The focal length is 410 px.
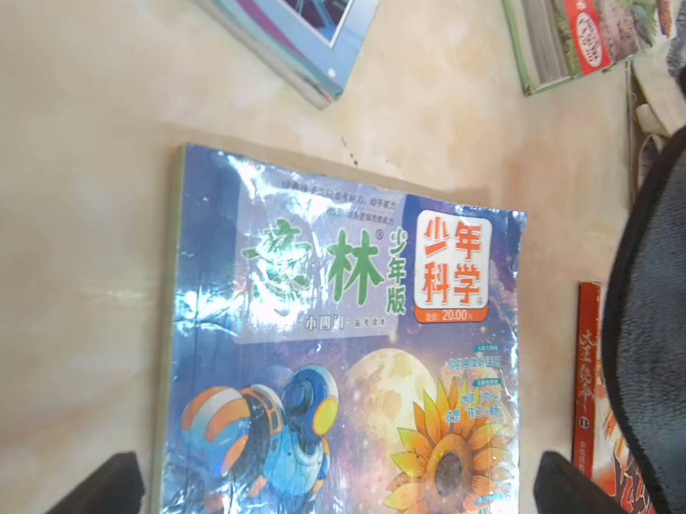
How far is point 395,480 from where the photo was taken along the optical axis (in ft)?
0.610

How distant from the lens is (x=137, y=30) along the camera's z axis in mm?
135

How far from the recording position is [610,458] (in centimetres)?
30.9

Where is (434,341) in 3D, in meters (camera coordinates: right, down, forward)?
(0.045, 0.038, 0.202)

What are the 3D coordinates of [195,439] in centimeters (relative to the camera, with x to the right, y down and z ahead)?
(-4.8, 5.6, 13.6)

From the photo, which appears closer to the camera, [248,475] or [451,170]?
[248,475]

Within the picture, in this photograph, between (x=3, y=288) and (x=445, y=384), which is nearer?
(x=3, y=288)

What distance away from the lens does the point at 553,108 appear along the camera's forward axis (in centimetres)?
31.3

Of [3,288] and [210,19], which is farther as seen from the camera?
[210,19]

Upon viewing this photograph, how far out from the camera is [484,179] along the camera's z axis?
0.254 meters

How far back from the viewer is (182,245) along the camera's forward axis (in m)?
0.134

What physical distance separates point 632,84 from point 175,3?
1.478 feet

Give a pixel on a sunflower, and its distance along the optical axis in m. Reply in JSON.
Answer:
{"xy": [450, 472], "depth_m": 0.206}

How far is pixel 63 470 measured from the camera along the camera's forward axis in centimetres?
12.1

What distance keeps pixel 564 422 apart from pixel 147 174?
1.026ft

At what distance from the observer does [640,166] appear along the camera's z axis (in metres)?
0.392

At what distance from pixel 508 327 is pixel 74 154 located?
0.697 feet

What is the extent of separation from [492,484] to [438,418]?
0.054m
